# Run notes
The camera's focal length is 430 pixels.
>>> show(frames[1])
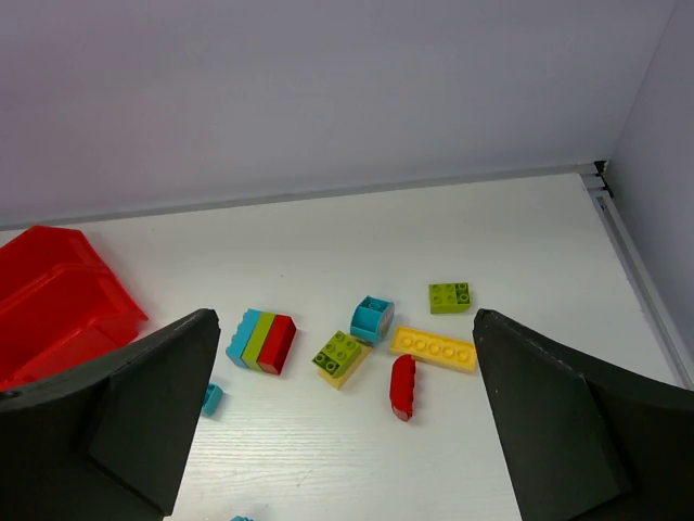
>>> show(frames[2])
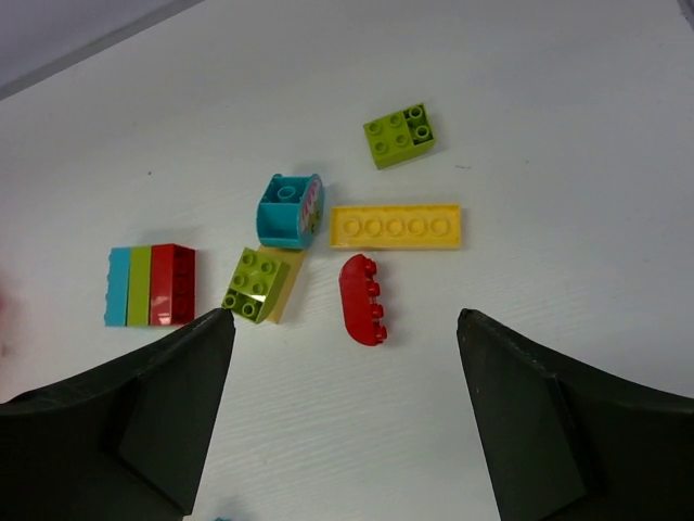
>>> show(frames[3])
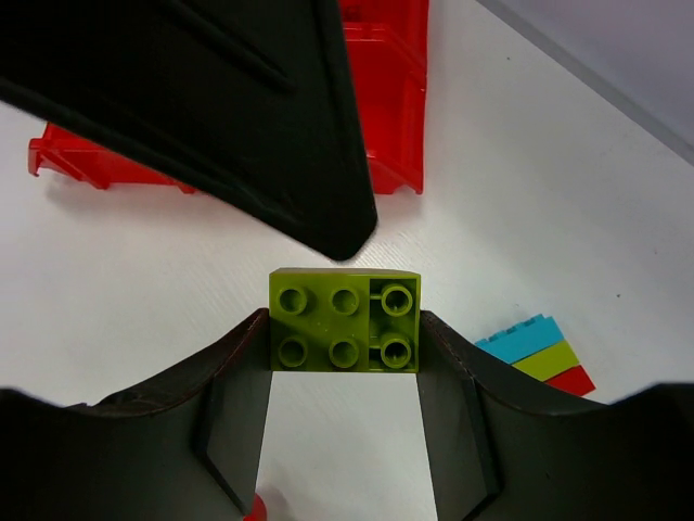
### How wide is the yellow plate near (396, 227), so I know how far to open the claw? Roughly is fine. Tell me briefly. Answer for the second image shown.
roughly 33 millimetres

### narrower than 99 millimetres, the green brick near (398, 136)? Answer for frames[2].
yes

